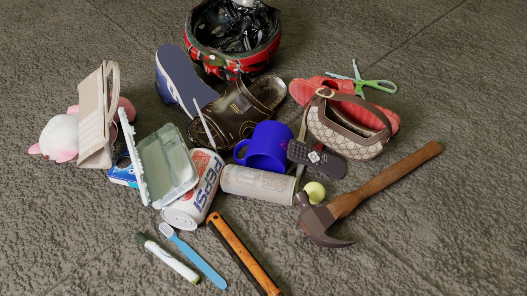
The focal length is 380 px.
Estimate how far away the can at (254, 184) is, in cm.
68.3
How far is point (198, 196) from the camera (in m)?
0.64
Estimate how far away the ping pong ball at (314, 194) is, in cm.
67.1
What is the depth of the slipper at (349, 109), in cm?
77.9
